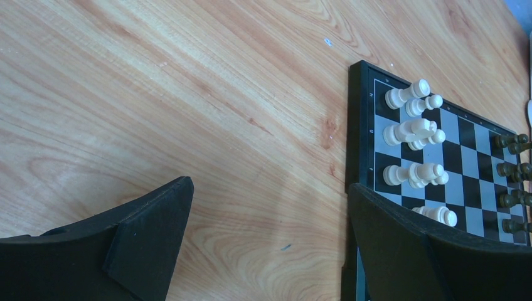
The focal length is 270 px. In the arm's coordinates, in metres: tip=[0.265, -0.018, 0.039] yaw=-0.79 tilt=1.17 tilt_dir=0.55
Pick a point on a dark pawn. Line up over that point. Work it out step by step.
Dark pawn: pixel (505, 140)
Where the gripper would land: (247, 191)
Gap right in the picture ≈ 0.313 m
Gap up in the picture ≈ 0.076 m
Picture right, in the arm's axes = (cos(yaw), sin(yaw)) = (cos(-0.79), sin(-0.79)) = (0.704, -0.710)
Picture up, in the arm's axes = (-sin(yaw), cos(yaw)) = (0.710, 0.704)
Move = gap right × picture right + gap up × picture up = 0.313 × (0.704, -0.710) + 0.076 × (0.710, 0.704) = (0.274, -0.169) m
Goal = tip + move = (0.265, -0.018) + (0.274, -0.169) = (0.539, -0.187) m
Distance to move = √(0.274² + (-0.169)²) = 0.322 m
Lined up before the move (within 0.02 m)? 0.322 ≥ 0.02, so no
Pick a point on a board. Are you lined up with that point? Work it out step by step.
Board: pixel (468, 155)
Where the gripper would land: (247, 191)
Gap right in the picture ≈ 0.242 m
Gap up in the picture ≈ 0.051 m
Picture right, in the arm's axes = (cos(yaw), sin(yaw)) = (cos(-0.79), sin(-0.79)) = (0.704, -0.710)
Picture up, in the arm's axes = (-sin(yaw), cos(yaw)) = (0.710, 0.704)
Move = gap right × picture right + gap up × picture up = 0.242 × (0.704, -0.710) + 0.051 × (0.710, 0.704) = (0.207, -0.136) m
Goal = tip + move = (0.265, -0.018) + (0.207, -0.136) = (0.472, -0.154) m
Distance to move = √(0.207² + (-0.136)²) = 0.248 m
Lined up (within 0.02 m)? 0.248 ≥ 0.02, so no
